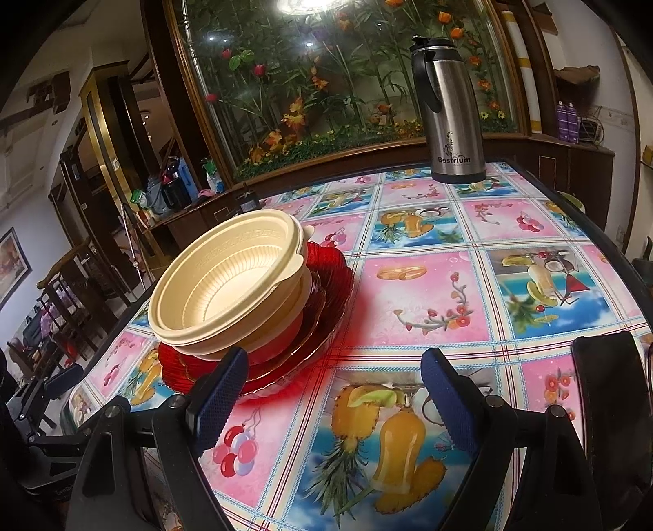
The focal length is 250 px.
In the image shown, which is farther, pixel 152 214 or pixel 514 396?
pixel 152 214

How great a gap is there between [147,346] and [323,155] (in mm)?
1258

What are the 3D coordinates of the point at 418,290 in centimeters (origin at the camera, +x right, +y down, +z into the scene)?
(8.3, 0.8, 23.6)

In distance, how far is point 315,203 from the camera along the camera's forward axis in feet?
1.79

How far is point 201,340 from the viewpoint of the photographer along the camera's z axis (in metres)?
0.13

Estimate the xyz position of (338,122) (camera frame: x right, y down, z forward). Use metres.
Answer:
(0.028, -0.864, 1.172)

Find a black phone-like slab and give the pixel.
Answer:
[608,392]

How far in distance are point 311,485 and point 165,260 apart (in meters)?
2.41

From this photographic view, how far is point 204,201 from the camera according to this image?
144.1 centimetres

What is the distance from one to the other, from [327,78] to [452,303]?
4.416 feet

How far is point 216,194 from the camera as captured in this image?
147.0 centimetres

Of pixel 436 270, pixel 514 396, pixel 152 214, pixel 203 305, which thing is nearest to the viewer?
pixel 514 396

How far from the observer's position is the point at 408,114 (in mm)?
1057

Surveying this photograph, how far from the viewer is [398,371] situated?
174mm

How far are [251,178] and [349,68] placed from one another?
885mm

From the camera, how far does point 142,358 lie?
274 millimetres

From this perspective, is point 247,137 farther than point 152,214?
No

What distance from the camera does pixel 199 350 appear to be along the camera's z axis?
0.14 metres
